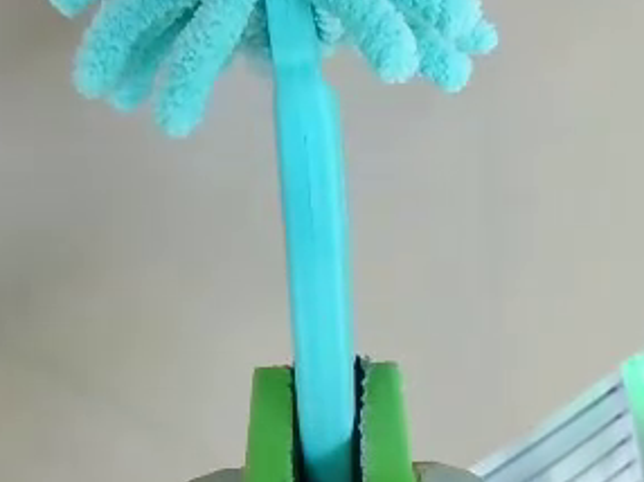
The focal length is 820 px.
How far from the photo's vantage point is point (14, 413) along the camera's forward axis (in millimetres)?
344

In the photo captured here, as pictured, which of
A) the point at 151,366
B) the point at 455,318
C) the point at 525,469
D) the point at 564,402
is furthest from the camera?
the point at 525,469

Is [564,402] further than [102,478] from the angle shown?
Yes

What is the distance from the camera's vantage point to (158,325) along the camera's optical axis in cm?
36.3

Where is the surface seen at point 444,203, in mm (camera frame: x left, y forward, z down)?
(-62, 409, -18)

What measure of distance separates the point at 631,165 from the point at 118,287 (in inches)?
11.72

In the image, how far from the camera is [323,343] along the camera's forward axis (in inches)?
4.95

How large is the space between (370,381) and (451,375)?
12.09 inches

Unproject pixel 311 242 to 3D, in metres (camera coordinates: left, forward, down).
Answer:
(0.001, 0.125, 0.000)

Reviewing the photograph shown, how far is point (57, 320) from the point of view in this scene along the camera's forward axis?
0.344m

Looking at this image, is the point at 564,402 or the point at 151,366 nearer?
the point at 151,366

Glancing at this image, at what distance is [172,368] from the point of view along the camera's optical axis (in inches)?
14.53

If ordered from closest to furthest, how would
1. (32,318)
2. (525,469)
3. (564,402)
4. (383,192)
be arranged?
1. (32,318)
2. (383,192)
3. (564,402)
4. (525,469)

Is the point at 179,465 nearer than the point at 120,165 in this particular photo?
No

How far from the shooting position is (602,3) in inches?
16.80

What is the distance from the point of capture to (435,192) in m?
0.405

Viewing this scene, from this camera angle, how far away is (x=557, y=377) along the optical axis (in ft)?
1.523

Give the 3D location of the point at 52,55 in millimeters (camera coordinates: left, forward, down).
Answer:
(111, 320, -77)

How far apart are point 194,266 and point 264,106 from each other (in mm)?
78

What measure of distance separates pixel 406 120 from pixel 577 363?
0.189 meters

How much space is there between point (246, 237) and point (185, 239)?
0.093ft

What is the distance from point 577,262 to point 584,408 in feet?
0.910

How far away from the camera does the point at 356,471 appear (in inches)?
4.90
